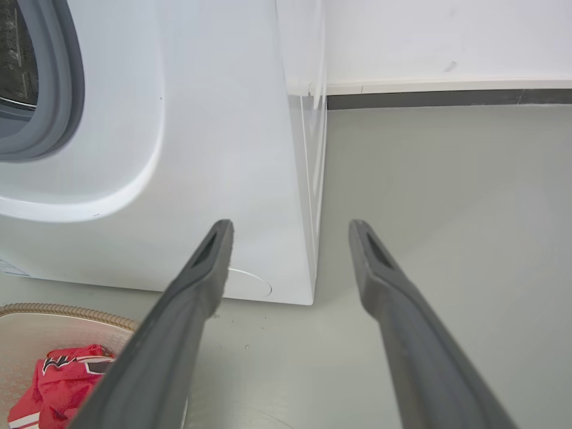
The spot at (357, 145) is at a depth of 0.723 m.
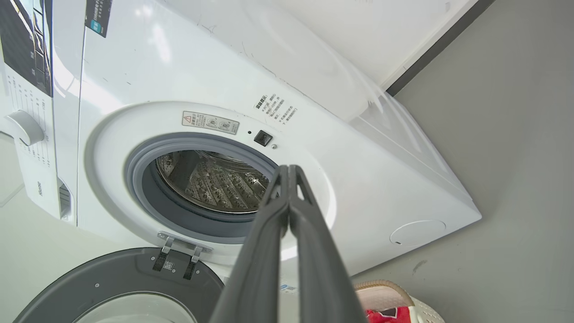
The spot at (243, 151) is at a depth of 0.358 m.
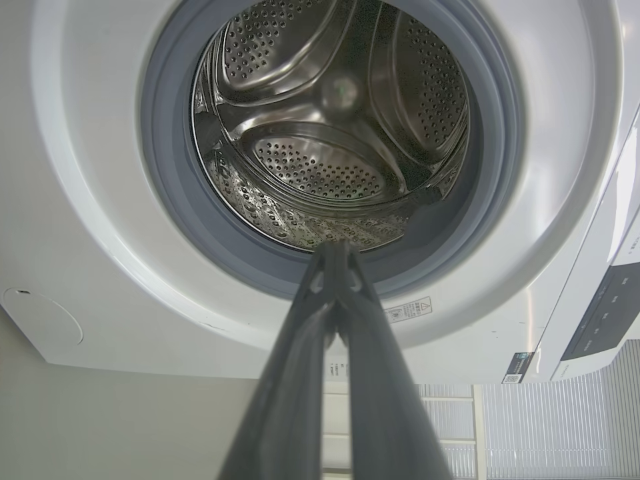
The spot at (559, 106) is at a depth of 0.250 m.
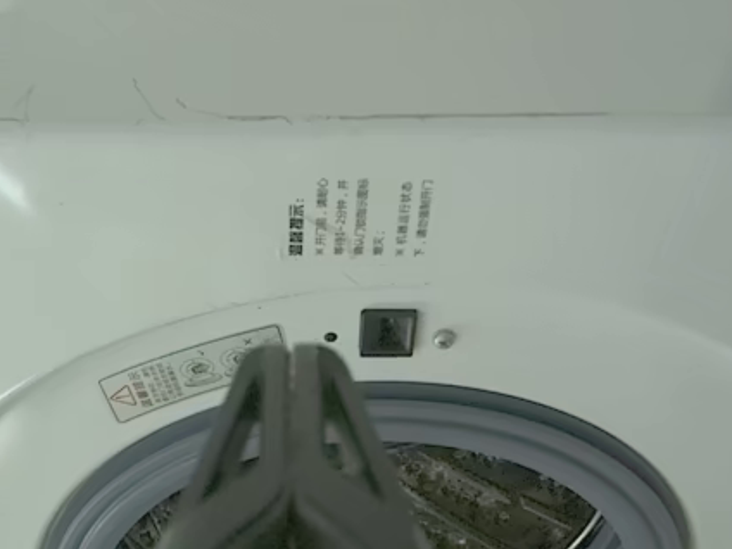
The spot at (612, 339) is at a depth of 0.345 m.
